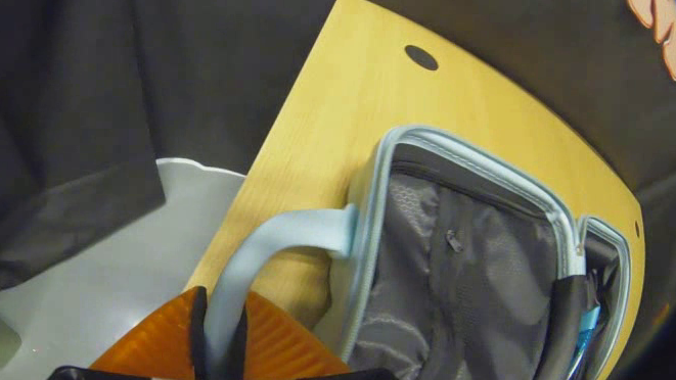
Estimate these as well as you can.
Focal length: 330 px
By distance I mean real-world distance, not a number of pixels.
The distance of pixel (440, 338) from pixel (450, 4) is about 20 inches.
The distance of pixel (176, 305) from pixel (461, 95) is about 17 inches.
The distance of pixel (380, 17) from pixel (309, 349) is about 20 inches.
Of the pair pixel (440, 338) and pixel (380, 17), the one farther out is pixel (380, 17).
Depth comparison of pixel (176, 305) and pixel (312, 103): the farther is pixel (312, 103).
